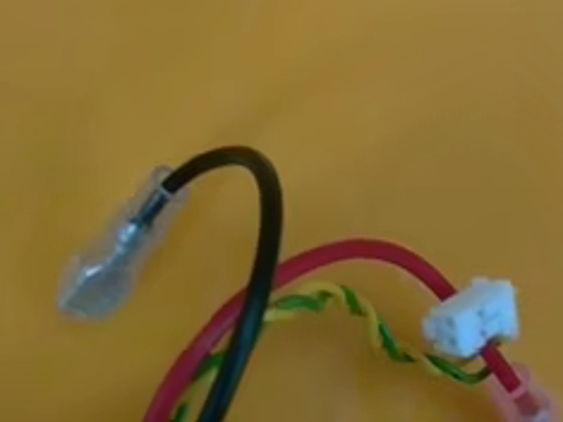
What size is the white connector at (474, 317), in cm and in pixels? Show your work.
Real size ≈ 1.1 cm
Edge pixels: (428, 338), (513, 300)
Size in the image = √((513 - 428)² + (338 - 300)²) = 93 px
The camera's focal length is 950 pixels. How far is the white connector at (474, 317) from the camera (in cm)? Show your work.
Depth = focal length · real size / size in the image = 950 · 1.1 / 93 = 11.2 cm
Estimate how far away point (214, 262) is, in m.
0.114
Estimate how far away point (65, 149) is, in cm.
11.2
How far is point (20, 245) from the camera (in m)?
0.115
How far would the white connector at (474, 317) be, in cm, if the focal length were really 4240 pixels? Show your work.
Depth = focal length · real size / size in the image = 4240 · 1.1 / 93 = 50.2 cm
